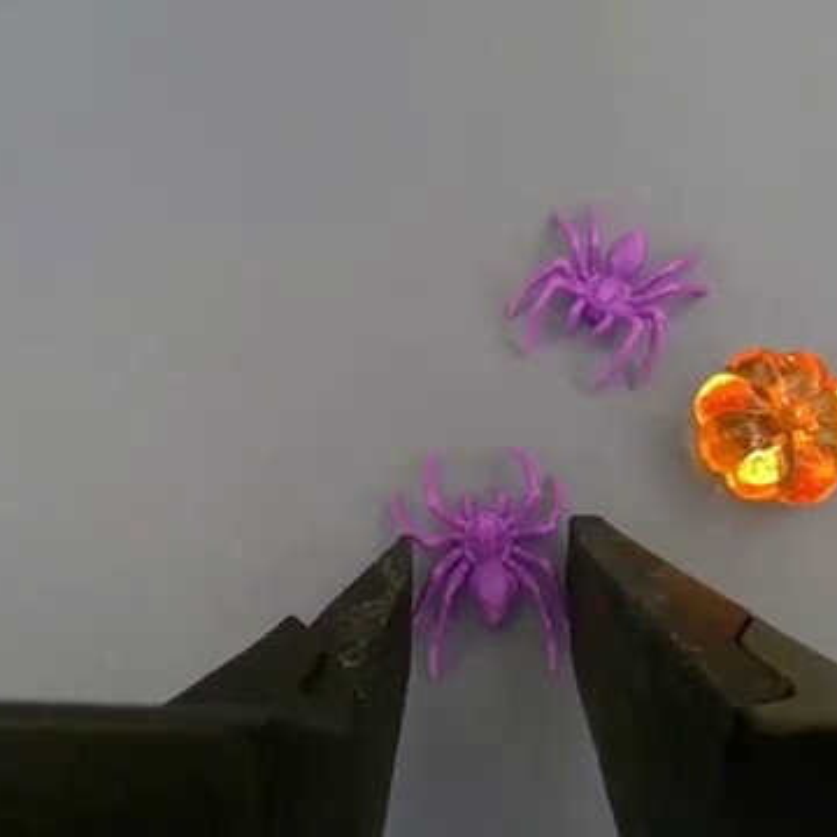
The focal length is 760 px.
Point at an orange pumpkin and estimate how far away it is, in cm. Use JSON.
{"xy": [777, 428], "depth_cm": 10.7}
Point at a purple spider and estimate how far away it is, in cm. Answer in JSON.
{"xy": [489, 566], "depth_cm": 10.9}
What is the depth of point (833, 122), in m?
0.137
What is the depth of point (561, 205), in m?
0.130
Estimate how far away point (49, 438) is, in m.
0.116
